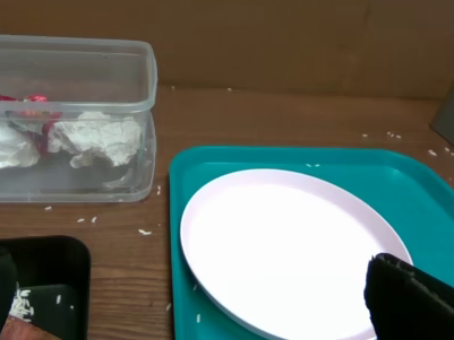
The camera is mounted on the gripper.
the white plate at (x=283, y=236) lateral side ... Right.
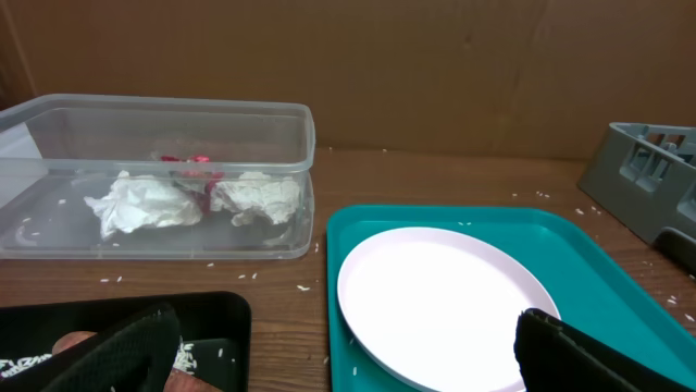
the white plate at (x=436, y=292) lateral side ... Right.
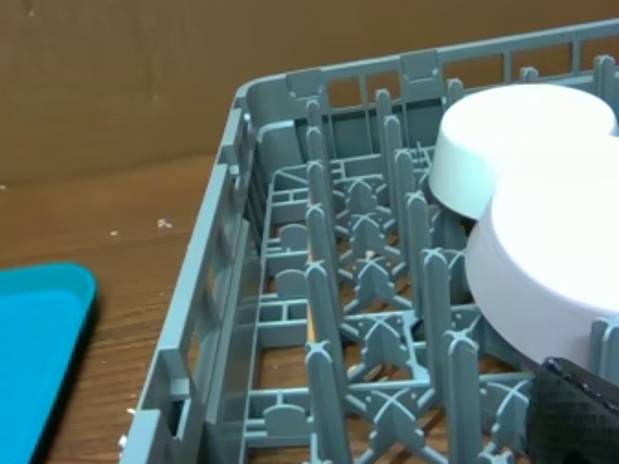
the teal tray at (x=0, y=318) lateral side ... Left.
